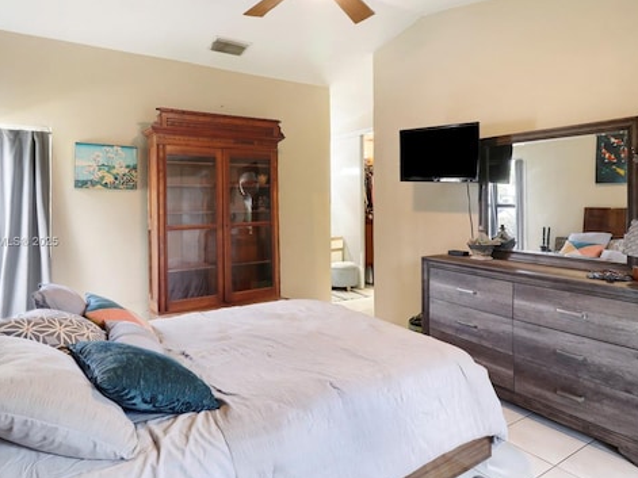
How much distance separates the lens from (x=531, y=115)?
318cm

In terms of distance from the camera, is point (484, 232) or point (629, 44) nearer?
point (629, 44)

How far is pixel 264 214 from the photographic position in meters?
4.31

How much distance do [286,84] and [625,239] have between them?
3.48 metres

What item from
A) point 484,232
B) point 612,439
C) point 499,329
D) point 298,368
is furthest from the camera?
point 484,232

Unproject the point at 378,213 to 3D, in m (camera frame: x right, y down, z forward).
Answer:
(0.59, -0.25, 4.41)

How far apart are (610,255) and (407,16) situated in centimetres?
252

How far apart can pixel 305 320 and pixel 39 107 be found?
2.73 metres

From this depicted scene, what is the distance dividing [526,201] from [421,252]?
1.08m

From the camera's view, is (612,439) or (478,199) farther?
(478,199)

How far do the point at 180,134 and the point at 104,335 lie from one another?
216 centimetres

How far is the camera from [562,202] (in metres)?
2.96

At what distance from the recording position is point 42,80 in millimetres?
3504

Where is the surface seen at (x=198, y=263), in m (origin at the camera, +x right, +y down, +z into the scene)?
(-1.07, 0.22, 3.97)

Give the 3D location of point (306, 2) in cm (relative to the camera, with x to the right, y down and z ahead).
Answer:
(-10, -185, 350)

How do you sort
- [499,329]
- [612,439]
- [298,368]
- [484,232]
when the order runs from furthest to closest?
[484,232] > [499,329] > [612,439] > [298,368]

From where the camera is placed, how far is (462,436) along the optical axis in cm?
196

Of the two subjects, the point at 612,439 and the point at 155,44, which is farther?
the point at 155,44

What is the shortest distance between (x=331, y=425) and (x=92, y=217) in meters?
3.02

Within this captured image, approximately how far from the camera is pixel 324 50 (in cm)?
428

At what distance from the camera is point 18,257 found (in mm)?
3437

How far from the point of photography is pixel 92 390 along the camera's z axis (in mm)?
1403

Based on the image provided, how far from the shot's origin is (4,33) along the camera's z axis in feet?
11.0
